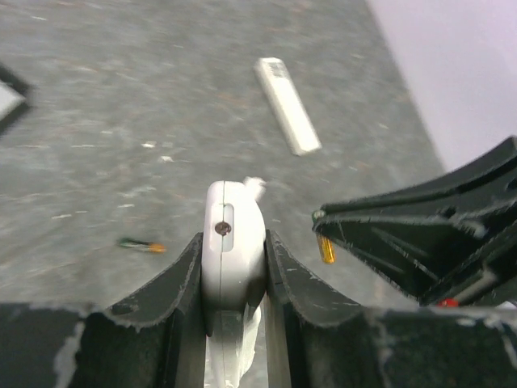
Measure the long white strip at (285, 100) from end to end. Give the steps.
Actual span ≈ 15.0 cm
Opposite edges: (266, 58), (308, 152)
Span in pixels = √((308 - 266)² + (152 - 58)²) = 103 px
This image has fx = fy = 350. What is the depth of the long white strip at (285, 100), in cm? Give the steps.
Depth = focal length × actual span / span in pixels = 350 × 15.0 / 103 = 51.0 cm
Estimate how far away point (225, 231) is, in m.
0.11
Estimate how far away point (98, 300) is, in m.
0.32
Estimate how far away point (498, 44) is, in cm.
63.4
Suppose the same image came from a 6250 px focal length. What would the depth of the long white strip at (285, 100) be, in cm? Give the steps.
Depth = focal length × actual span / span in pixels = 6250 × 15.0 / 103 = 910.2 cm
